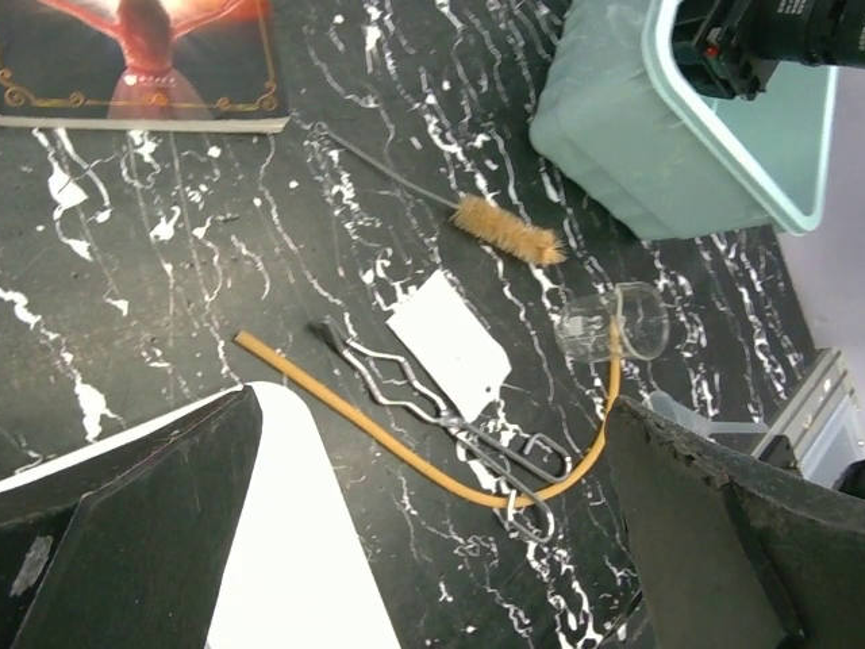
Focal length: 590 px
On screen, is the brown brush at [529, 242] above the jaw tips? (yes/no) Yes.
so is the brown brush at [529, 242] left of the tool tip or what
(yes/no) no
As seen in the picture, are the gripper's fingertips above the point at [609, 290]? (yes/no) No.
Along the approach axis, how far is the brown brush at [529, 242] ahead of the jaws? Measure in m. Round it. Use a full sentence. For the fingertips to be even with the brown brush at [529, 242], the arm must advance 0.25 meters.
